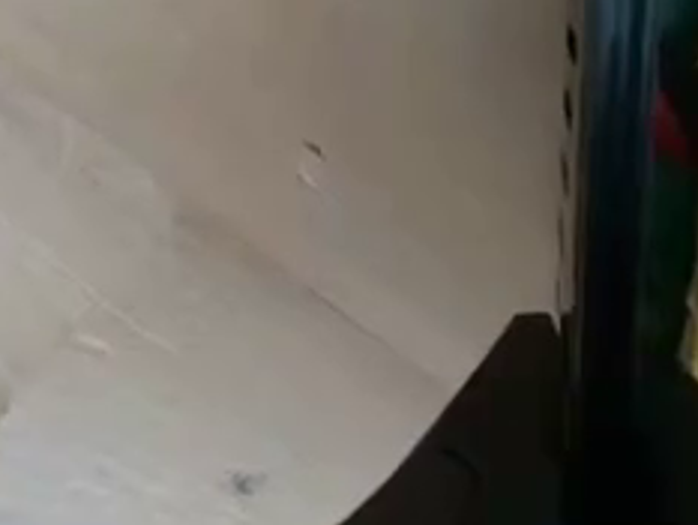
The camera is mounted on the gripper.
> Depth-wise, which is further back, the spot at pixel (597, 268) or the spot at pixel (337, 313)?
the spot at pixel (337, 313)
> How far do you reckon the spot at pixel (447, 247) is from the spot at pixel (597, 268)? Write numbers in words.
five centimetres
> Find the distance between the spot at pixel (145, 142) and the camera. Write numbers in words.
eleven centimetres
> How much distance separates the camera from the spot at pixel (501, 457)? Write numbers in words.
seven centimetres
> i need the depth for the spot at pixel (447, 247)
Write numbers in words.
twelve centimetres
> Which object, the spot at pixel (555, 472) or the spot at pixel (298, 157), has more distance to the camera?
the spot at pixel (298, 157)
